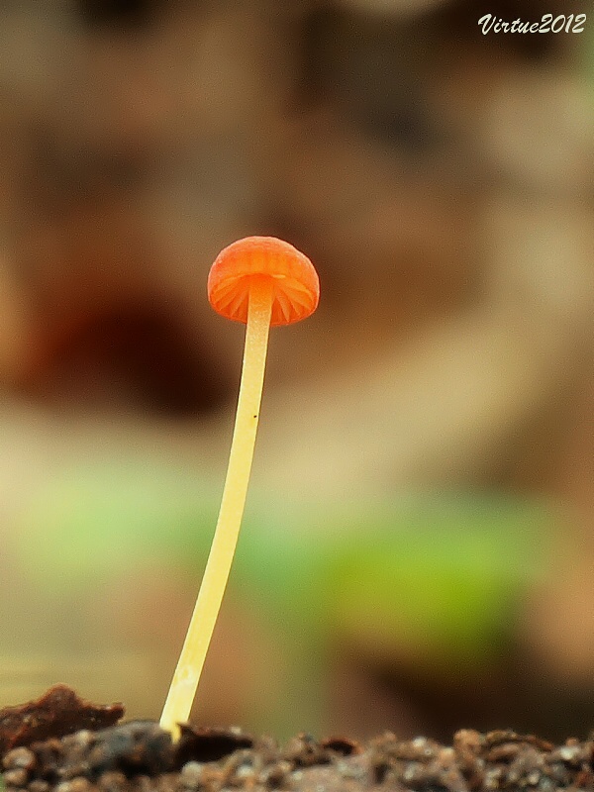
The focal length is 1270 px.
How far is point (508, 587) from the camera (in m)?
0.120
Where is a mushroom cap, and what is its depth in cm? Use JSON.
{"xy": [258, 265], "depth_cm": 7.7}
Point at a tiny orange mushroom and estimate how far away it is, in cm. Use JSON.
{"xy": [255, 304], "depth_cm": 8.0}
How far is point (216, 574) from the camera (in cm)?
7.9
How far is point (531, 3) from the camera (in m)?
0.114
